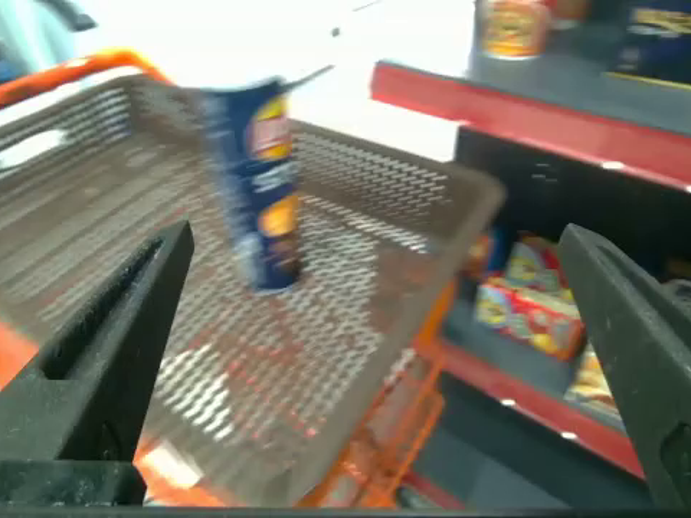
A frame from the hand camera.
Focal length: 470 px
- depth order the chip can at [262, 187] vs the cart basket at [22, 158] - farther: the cart basket
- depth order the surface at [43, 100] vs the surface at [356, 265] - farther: the surface at [43, 100]
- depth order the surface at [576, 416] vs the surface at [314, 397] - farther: the surface at [576, 416]
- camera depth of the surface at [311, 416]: 38 centimeters
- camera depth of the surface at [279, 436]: 37 centimeters
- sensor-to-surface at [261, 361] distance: 41 centimeters
